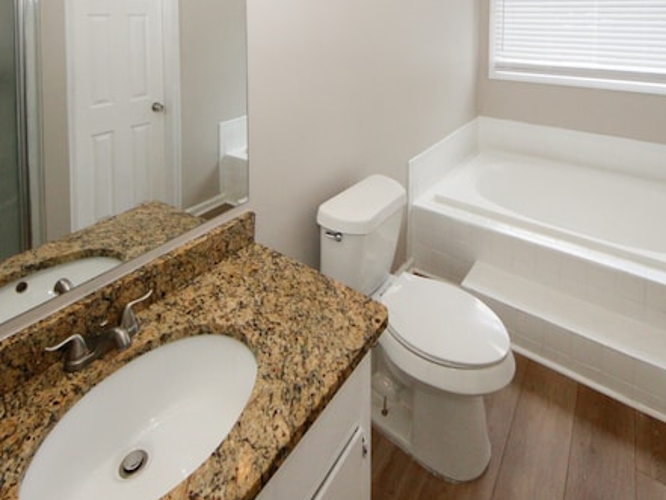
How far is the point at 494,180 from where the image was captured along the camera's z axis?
3.03 m

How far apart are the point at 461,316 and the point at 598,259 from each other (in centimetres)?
86

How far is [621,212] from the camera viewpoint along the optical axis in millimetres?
2732

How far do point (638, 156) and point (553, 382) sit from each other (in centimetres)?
163

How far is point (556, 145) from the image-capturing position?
3.09 metres

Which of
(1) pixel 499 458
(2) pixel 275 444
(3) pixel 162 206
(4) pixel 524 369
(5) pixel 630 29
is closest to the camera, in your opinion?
(2) pixel 275 444

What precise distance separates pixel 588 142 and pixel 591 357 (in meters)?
1.59

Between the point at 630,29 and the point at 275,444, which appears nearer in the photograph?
the point at 275,444

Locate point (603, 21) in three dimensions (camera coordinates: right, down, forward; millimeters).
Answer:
(1628, -1371, 2816)

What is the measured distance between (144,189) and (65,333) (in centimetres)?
36

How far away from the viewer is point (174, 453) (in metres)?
0.90

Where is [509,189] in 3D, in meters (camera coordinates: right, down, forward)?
(1.14, -0.39, 3.04)

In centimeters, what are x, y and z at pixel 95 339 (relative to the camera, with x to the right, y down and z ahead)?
(-47, 18, 99)

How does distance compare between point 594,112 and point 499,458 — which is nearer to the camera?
point 499,458

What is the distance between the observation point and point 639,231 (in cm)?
266

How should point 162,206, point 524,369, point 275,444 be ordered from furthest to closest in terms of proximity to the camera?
1. point 524,369
2. point 162,206
3. point 275,444

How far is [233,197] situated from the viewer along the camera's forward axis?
4.71 feet

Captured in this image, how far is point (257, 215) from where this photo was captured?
159 cm

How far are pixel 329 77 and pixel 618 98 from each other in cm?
203

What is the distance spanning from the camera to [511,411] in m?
1.89

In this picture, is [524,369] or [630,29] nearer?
[524,369]

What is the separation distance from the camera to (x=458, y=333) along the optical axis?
1619mm

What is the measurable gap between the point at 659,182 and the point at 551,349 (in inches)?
56.1
